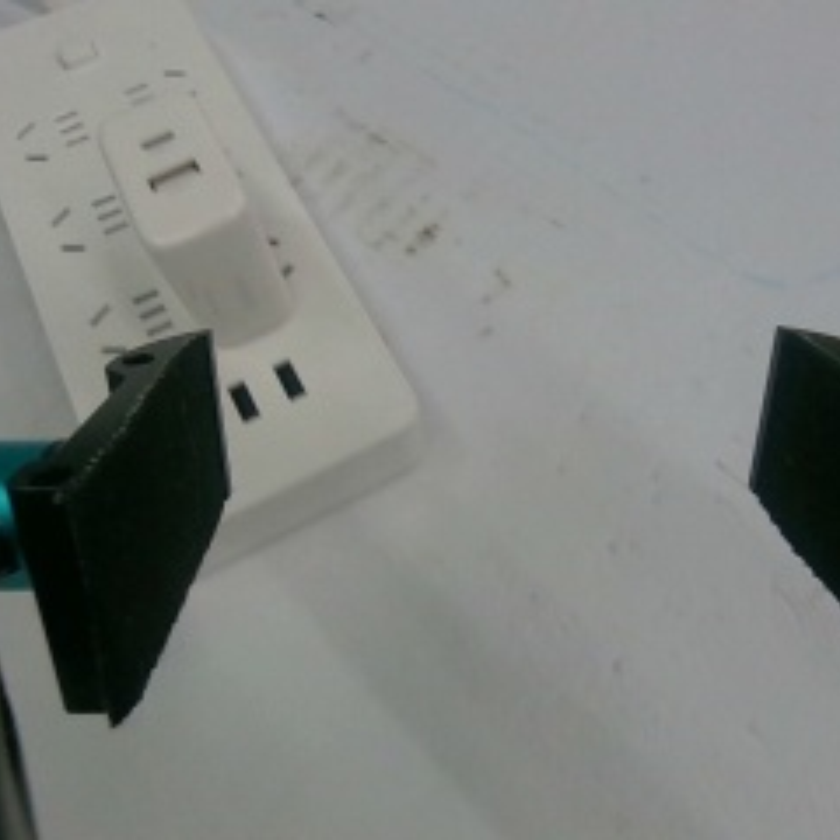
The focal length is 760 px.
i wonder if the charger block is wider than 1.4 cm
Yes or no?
yes
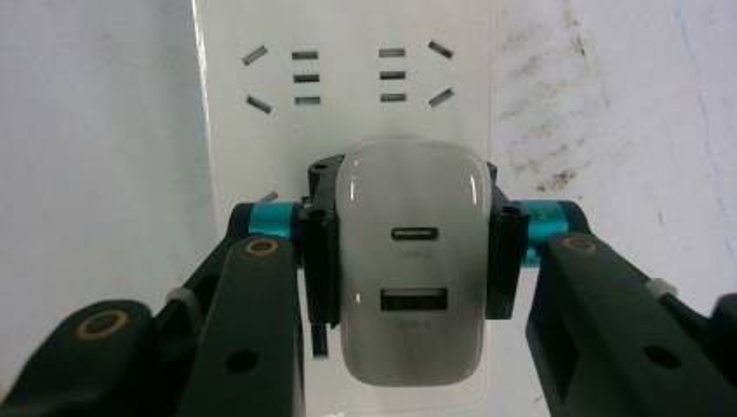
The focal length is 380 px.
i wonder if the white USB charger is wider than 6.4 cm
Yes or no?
no
